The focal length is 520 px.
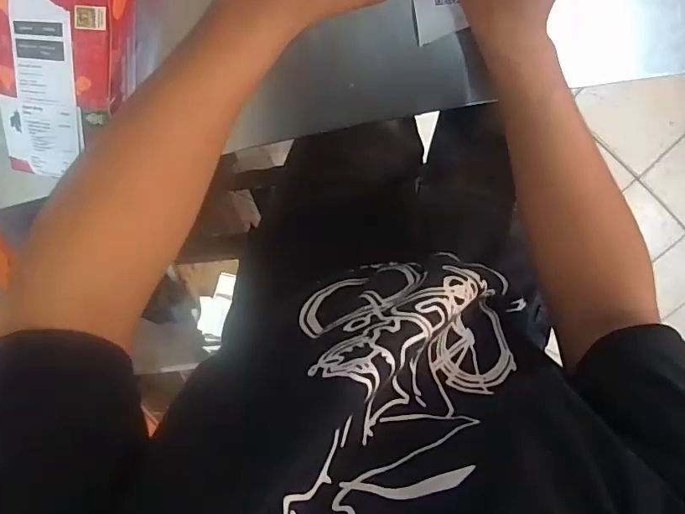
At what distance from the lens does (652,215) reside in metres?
1.49

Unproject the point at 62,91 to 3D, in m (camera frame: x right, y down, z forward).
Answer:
(-0.210, -0.121, 0.332)

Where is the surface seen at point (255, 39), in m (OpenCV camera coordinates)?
(-0.053, -0.134, 0.297)

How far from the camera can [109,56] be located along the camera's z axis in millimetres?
321

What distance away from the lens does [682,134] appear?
128.2cm

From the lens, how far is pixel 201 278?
3.864ft

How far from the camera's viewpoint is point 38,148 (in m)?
0.36

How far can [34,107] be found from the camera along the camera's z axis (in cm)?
34.0

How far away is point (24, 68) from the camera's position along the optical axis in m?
0.32

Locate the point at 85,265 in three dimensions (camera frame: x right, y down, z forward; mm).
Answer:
(-129, 6, 238)

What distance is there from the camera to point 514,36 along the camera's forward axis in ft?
0.96

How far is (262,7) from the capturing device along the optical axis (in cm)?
29.3
